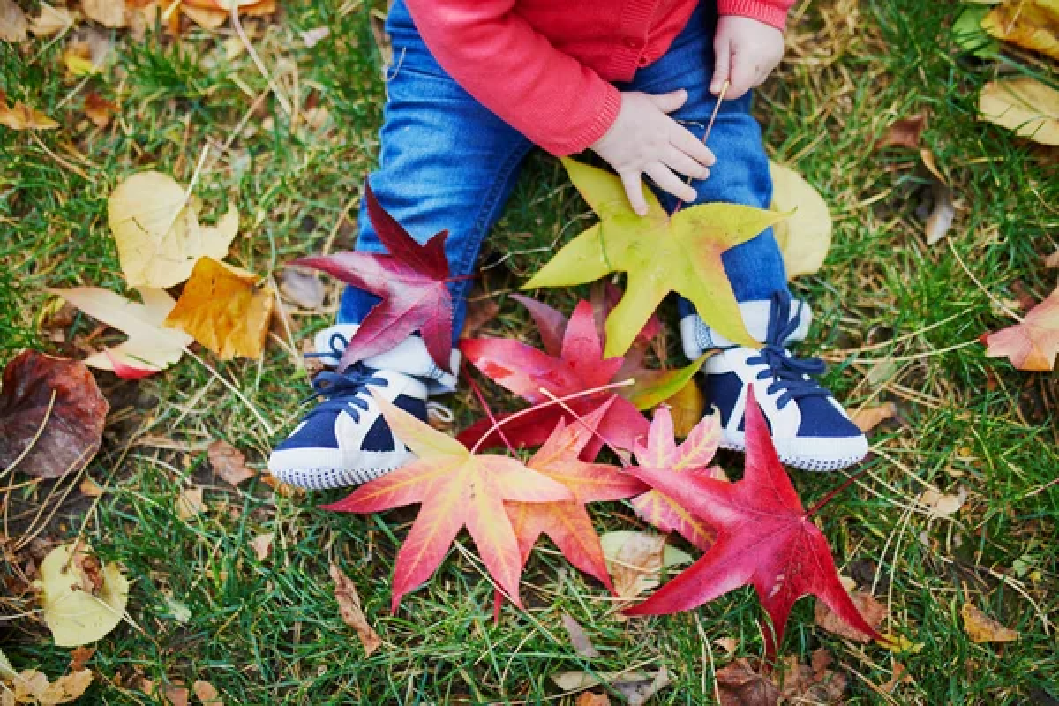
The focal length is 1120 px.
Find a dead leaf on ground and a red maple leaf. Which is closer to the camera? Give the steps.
Dead leaf on ground: pixel (163, 230), depth ≈ 68.1 cm
Red maple leaf: pixel (752, 542), depth ≈ 58.3 cm
Compare the depths: 58.3 < 68.1
Closer: red maple leaf
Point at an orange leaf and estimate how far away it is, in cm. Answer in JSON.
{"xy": [450, 502], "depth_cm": 59.1}
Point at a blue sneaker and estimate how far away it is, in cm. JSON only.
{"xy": [357, 415], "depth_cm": 62.6}
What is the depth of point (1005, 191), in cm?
68.4
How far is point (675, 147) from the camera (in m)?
0.619
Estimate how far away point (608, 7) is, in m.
0.581
